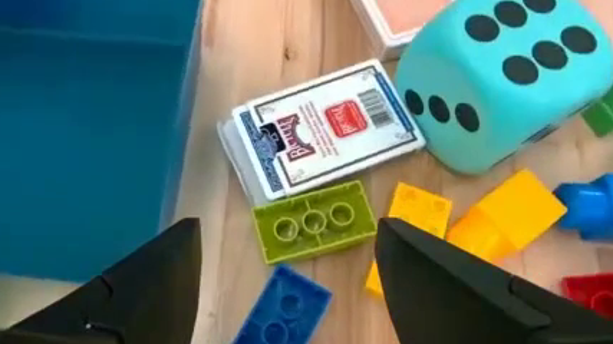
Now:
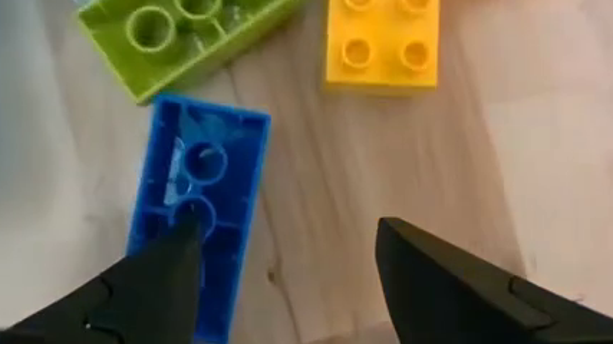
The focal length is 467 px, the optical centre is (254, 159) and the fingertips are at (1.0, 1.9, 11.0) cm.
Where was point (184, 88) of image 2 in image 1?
[290, 263]
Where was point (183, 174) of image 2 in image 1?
[277, 308]
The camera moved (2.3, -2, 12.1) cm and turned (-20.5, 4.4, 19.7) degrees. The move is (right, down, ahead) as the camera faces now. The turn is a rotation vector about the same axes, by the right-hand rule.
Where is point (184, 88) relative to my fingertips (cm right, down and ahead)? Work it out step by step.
In image 1: (290, 263)
Lens distortion: small
With the camera's turn undone = (290, 263) rotated by (20.5, -4.4, -19.7) degrees = (258, 85)
Disparity in x = 258 - 184 = 74 px
Pixels from centre = 258 - 254 = 4 px
Depth = (focal length * move right - pixels from centre * move ahead) / disparity = (467 * 2.3 - 4 * 12.1) / 74 = (1074.1 - 48.4) / 74 = 1025.7 / 74 = 13.9 cm
Right of the camera = (x - centre x) * depth / focal length = (184 - 254) * 13.9 / 467 = -2.1 cm
Down from the camera = (y - centre y) * depth / focal length = (88 - 159) * 13.9 / 467 = -2.1 cm
From the fingertips = (right, down, depth) - fingertips = (-2.1, -2.1, 13.9) - (1.0, 1.9, 11.0) = (-3.1, -4.0, 2.9) cm
Would closing now pinch that exact spot? no
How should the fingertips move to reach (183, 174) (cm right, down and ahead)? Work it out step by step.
In image 1: (277, 308)
Lens distortion: small
With the camera's turn undone = (277, 308) rotated by (20.5, -4.4, -19.7) degrees = (260, 129)
Disparity in x = 260 - 183 = 77 px
Pixels from centre = 260 - 254 = 6 px
Depth = (focal length * move right - pixels from centre * move ahead) / disparity = (467 * 2.3 - 6 * 12.1) / 77 = (1074.1 - 72.6) / 77 = 1001.5 / 77 = 13.0 cm
Right of the camera = (x - centre x) * depth / focal length = (183 - 254) * 13.0 / 467 = -2.0 cm
Down from the camera = (y - centre y) * depth / focal length = (174 - 159) * 13.0 / 467 = 0.4 cm
From the fingertips = (right, down, depth) - fingertips = (-2.0, 0.4, 13.0) - (1.0, 1.9, 11.0) = (-3.0, -1.5, 2.0) cm
Would closing now pinch that exact spot? no
